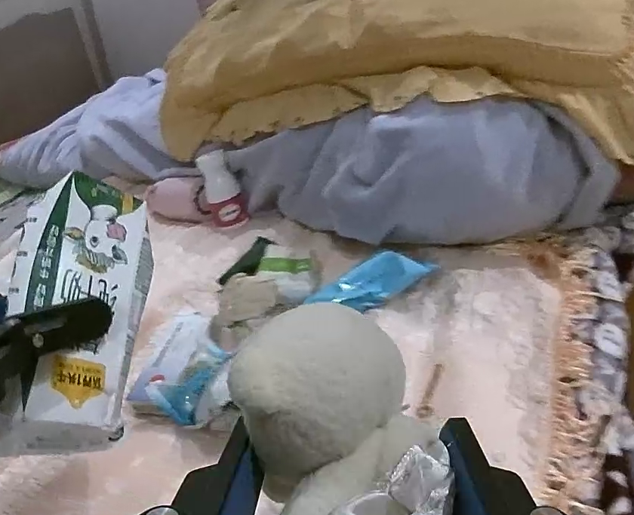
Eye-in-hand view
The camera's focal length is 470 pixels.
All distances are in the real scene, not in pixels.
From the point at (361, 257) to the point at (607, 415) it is 11.6in.
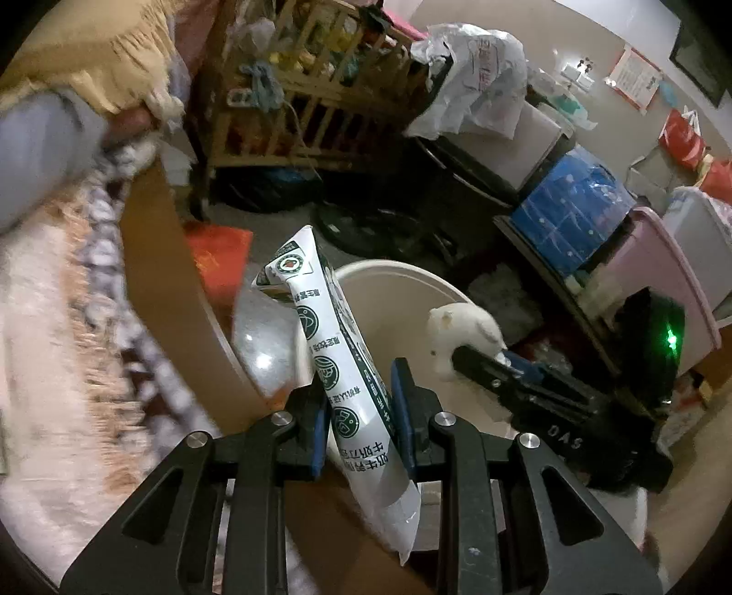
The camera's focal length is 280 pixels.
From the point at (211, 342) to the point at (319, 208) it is 40.2in.
